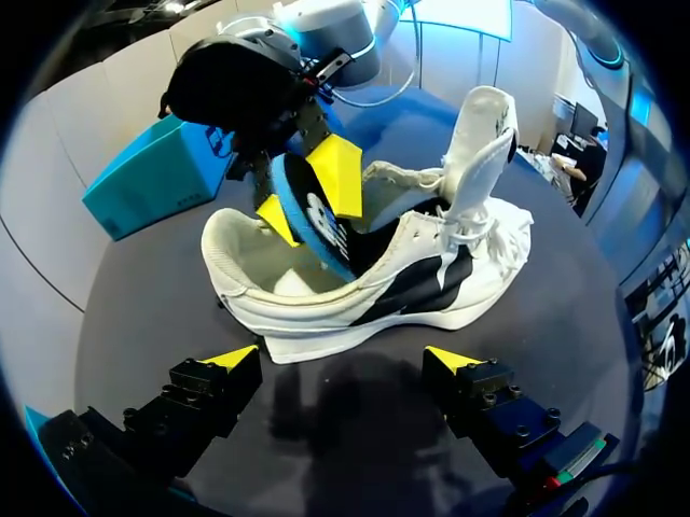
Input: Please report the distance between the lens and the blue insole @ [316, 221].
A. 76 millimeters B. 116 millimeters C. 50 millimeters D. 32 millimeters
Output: B.
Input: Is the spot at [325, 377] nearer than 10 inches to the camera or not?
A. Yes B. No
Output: A.
